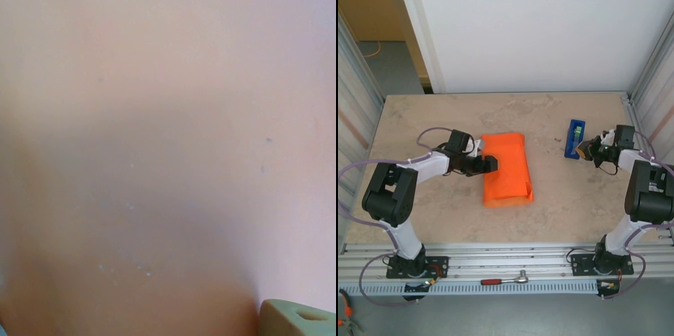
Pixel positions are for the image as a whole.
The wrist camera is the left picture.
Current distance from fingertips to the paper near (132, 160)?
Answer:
My estimate: 4.5 centimetres.
